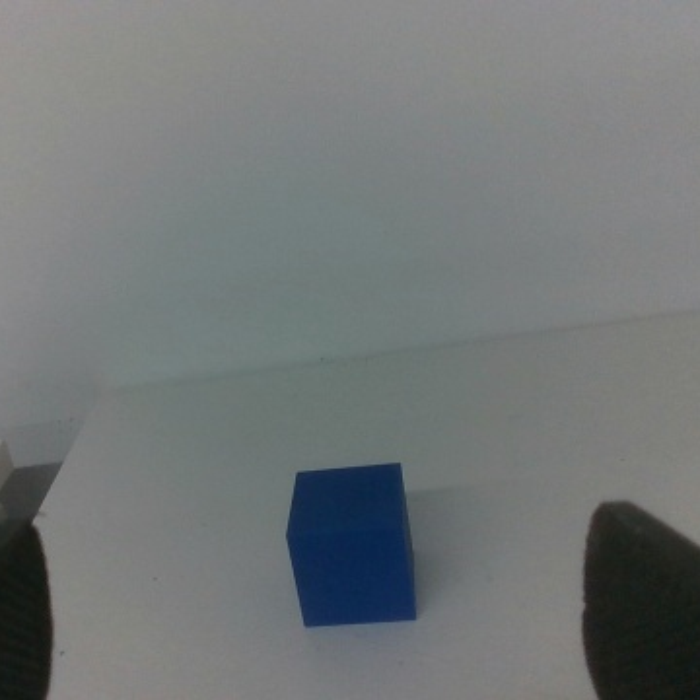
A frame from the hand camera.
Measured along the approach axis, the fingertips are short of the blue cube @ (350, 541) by 22 centimeters.
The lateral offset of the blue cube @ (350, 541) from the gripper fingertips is 2 centimeters right.
